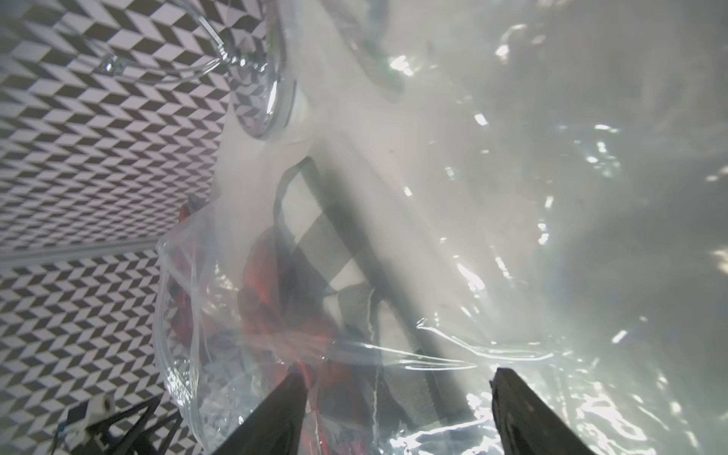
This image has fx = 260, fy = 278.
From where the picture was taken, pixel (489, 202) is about 124 mm away.
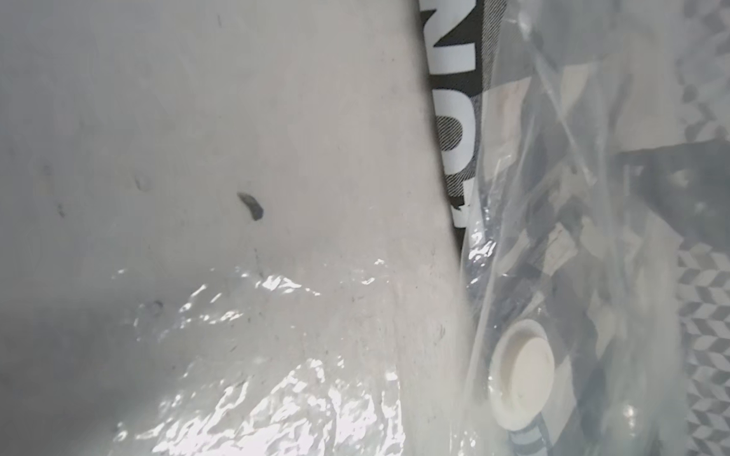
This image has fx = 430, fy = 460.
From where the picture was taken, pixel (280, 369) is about 138 mm away.
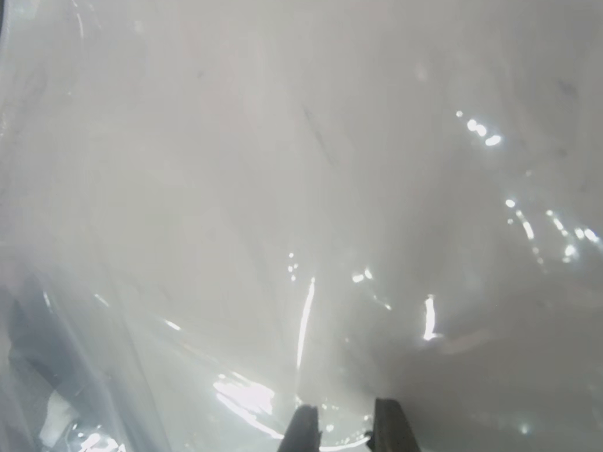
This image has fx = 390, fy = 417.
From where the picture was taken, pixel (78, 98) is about 162 mm away.
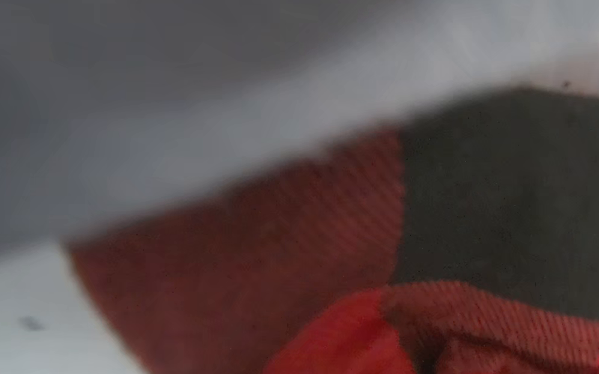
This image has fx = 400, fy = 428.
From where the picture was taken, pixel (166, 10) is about 81 mm away.
